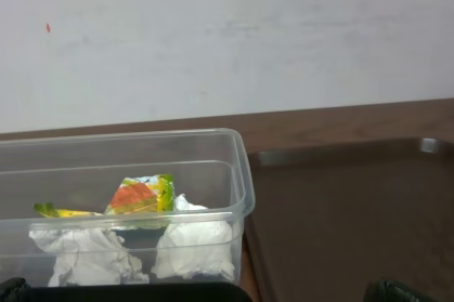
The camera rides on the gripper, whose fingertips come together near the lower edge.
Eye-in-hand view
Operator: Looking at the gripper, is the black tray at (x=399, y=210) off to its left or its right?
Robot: It's right for the black tray at (x=399, y=210).
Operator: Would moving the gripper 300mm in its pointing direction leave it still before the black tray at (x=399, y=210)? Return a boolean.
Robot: false
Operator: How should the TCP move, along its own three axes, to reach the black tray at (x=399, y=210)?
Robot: Move the gripper 212mm to the right, 127mm down and 244mm forward.
